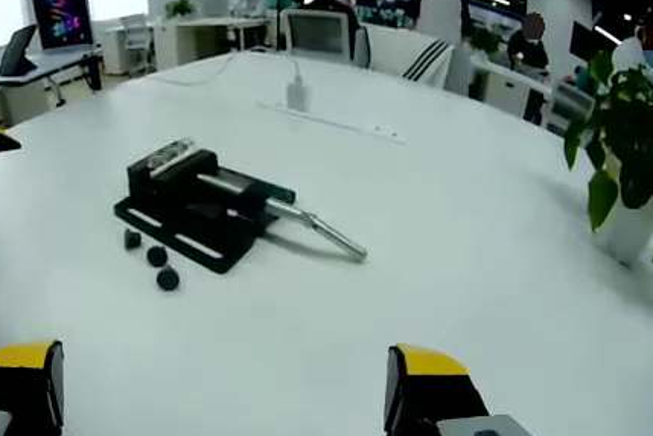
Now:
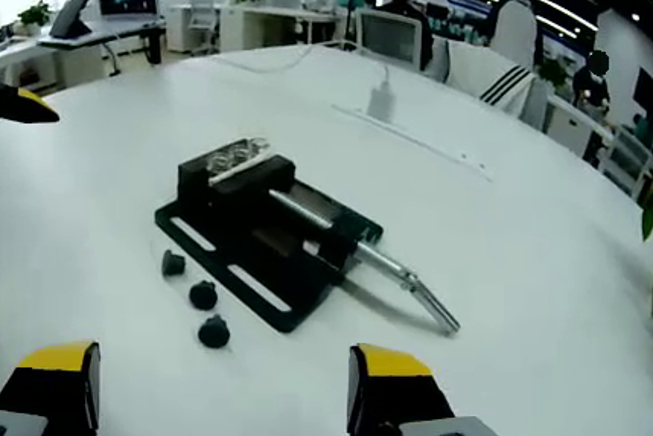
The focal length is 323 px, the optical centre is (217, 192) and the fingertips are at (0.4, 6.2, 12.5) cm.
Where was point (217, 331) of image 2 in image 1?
[169, 279]
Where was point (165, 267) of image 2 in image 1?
[125, 243]
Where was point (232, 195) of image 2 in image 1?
[169, 182]
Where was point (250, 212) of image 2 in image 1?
[184, 193]
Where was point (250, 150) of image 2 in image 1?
[180, 147]
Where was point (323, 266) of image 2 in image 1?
[243, 221]
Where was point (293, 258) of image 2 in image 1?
[218, 219]
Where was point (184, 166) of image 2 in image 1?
[132, 168]
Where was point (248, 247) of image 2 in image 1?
[187, 219]
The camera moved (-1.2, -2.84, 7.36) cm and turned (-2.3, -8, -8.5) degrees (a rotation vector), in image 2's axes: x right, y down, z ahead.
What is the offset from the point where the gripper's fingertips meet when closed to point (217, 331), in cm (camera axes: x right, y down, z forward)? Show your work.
In image 1: (169, 279)
Lens distortion: too large to triangulate
Depth ≈ 17.3 cm
Right of the camera ≈ 0.0 cm
Down from the camera ≈ 7.9 cm
Offset = (right, down, depth) − fingertips = (0.0, 7.9, 17.3) − (0.4, 6.2, 12.5) = (-0.4, 1.7, 4.8) cm
Is that point where the fingertips would close? no
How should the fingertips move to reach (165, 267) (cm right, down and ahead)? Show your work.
In image 1: (125, 243)
Lens distortion: small
Without the rotation = (125, 243) rotated by (2.3, 8, 8.5) degrees = (167, 218)
Disparity in y = 218 − 267 = -49 px
Pixels from centre = 218 − 192 = 26 px
Depth = (focal length × move down − pixels from centre × move ahead) / disparity = (323 × (-2.84) − 26 × 7.36) / (-49) = (-917.32 − 191.36) / (-49) = -1108.68 / (-49) = 22.6 cm
Right of the camera ≈ -3.8 cm
Down from the camera ≈ 5.4 cm
Offset = (right, down, depth) − fingertips = (-3.8, 5.4, 22.6) − (0.4, 6.2, 12.5) = (-4.2, -0.8, 10.1) cm
Is that point where the fingertips would close? no
